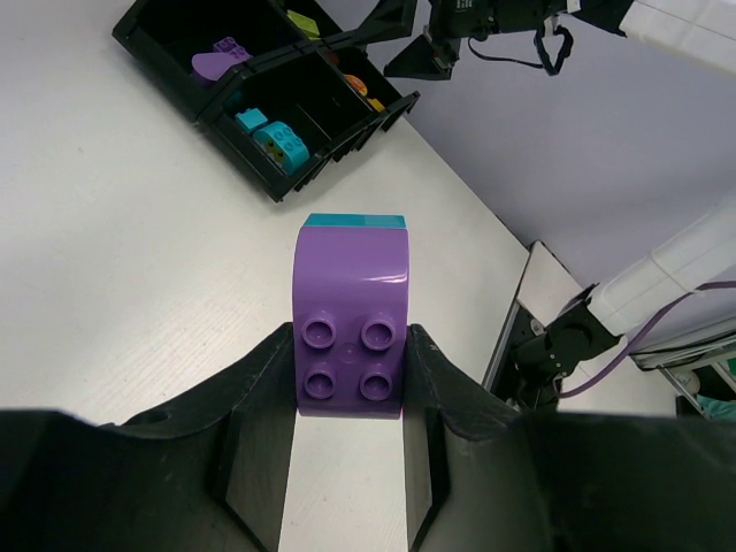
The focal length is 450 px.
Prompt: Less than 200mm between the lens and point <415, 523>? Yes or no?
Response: yes

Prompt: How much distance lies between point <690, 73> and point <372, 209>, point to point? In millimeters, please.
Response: 469mm

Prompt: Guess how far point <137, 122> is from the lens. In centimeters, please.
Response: 45.2cm

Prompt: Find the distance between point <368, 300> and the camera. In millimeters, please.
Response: 121mm

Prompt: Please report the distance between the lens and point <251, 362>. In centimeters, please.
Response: 10.7cm

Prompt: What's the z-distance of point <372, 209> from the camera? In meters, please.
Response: 0.602m

